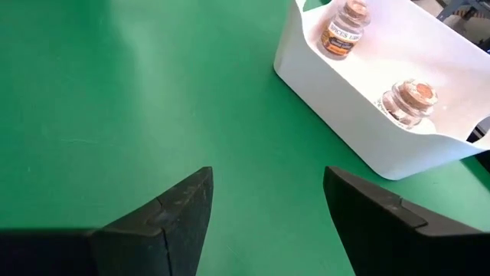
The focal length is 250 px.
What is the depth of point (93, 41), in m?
0.240
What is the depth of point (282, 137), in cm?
22.9
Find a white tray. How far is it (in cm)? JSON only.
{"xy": [409, 47], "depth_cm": 27.2}
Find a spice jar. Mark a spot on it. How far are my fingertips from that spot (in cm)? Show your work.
Where the fingertips would meet: at (268, 182), depth ~ 10.9 cm
Spice jar: at (344, 30), depth ~ 27.4 cm
Ahead = object depth - fingertip depth = 27.4 - 10.9 = 16.5 cm
Right of the fingertips ~ 10.1 cm
Down from the fingertips ~ -14.0 cm
Distance = sqrt(ahead**2 + right**2 + down**2) = sqrt(16.5**2 + 10.1**2 + (-14.0)**2) = 23.9 cm
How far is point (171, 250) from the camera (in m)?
0.063
